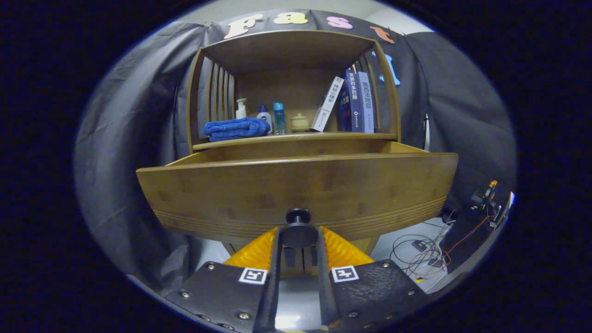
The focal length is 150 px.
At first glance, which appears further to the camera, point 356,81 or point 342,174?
point 356,81

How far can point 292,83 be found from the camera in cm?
59.5

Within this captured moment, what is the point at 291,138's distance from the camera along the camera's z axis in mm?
328

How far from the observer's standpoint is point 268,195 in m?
0.144

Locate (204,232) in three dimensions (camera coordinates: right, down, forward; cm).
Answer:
(-13.2, 9.5, 16.2)

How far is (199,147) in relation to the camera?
0.328 m

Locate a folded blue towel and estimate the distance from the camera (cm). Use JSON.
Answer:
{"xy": [236, 128], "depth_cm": 36.3}

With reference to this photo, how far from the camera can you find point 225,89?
18.96 inches

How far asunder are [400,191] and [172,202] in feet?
0.977

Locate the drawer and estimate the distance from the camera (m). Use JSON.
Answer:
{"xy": [296, 185], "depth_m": 0.141}

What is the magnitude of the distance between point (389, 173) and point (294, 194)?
0.103 meters

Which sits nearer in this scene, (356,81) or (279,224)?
(279,224)

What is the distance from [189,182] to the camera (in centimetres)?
13.9

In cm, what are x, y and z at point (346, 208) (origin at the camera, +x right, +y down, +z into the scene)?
(4.9, 4.4, 15.3)

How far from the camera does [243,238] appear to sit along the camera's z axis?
16.2 cm

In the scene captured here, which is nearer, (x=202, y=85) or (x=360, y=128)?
(x=360, y=128)

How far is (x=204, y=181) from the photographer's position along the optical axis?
13.9 centimetres

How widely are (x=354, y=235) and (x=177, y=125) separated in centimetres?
93.0

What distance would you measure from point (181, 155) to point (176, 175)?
0.726 metres

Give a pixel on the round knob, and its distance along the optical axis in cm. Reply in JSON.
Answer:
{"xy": [298, 229], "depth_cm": 11.9}
